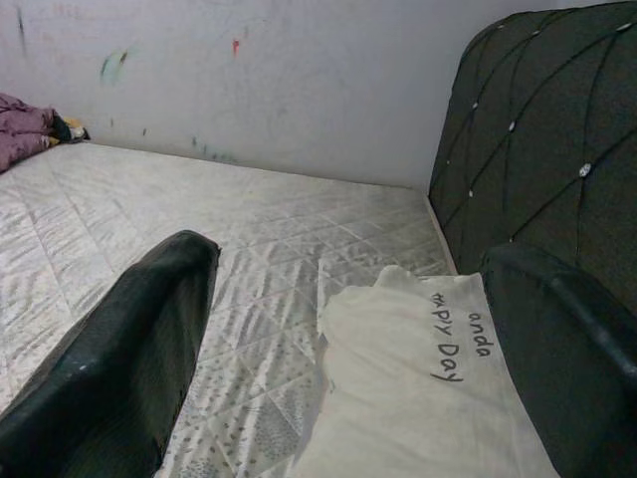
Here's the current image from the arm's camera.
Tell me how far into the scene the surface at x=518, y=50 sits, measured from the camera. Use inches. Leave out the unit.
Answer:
31.5
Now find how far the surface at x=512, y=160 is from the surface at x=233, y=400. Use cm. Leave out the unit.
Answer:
61.1
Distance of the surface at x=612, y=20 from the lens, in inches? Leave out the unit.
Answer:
21.3
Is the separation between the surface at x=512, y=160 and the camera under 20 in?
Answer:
no
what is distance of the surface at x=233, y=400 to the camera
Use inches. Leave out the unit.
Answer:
22.3
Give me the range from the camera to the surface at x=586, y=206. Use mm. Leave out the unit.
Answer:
492
